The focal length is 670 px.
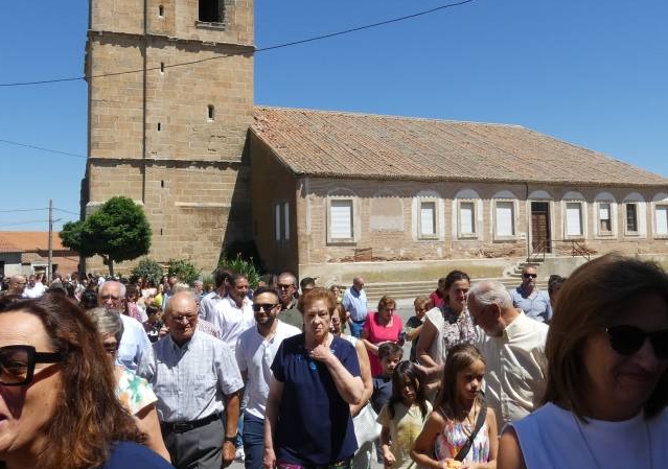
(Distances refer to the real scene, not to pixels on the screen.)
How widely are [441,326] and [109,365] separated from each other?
4359 mm

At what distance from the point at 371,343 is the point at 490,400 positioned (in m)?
3.64

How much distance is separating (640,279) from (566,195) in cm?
3259

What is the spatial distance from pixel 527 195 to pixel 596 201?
14.5ft

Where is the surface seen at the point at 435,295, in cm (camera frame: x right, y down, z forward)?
(135, 80, 902)

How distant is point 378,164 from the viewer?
2909 centimetres

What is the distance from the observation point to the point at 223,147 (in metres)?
29.8

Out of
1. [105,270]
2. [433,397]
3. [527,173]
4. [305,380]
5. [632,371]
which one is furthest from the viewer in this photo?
[527,173]

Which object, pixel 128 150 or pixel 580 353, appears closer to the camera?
pixel 580 353

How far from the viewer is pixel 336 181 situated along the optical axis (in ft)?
89.8

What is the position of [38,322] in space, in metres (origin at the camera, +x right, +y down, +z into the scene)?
(-0.78, 0.23, 1.79)

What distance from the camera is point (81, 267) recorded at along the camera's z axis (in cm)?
2736

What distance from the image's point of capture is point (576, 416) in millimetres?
1902

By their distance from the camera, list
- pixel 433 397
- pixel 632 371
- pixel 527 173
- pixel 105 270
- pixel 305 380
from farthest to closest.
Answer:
pixel 527 173 → pixel 105 270 → pixel 433 397 → pixel 305 380 → pixel 632 371

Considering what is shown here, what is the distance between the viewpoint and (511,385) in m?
4.22

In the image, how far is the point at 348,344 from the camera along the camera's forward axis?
4606 millimetres

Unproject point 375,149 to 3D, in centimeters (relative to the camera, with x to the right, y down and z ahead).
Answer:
(191, -389, 3065)

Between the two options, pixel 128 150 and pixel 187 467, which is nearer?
pixel 187 467

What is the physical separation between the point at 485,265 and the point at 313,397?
1067 inches

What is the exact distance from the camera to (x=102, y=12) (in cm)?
2744

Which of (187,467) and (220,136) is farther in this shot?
(220,136)

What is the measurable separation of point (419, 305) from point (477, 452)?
491cm

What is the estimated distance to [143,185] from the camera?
28.0m
